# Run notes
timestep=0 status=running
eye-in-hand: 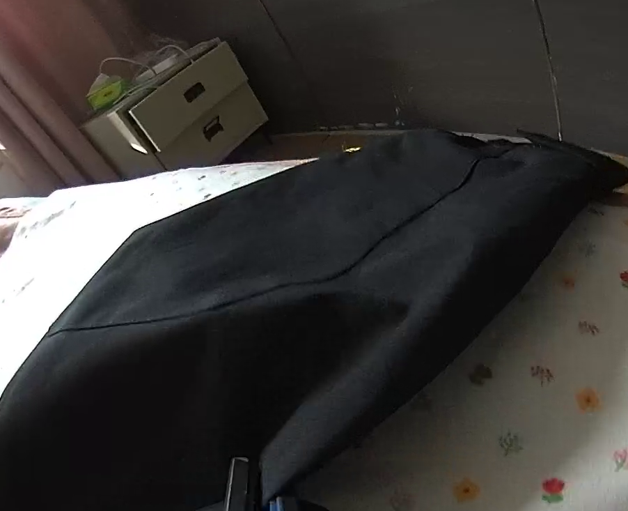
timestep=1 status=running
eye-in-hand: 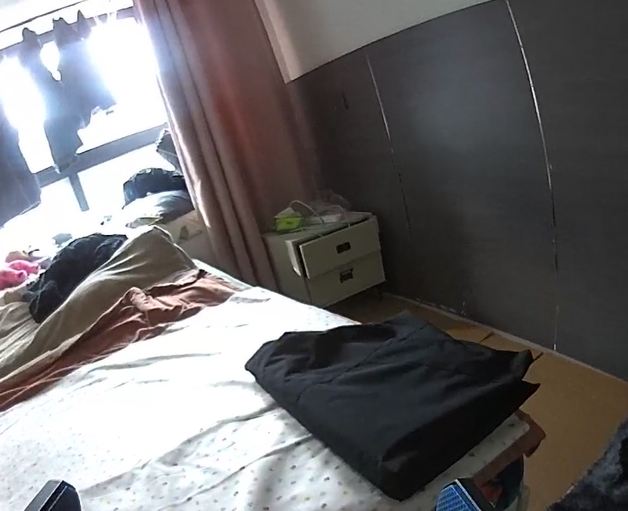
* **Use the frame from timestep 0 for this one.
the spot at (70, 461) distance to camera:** 5 inches.
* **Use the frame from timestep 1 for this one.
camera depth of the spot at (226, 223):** 77 inches.
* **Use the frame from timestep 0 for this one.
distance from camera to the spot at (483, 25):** 32 inches.
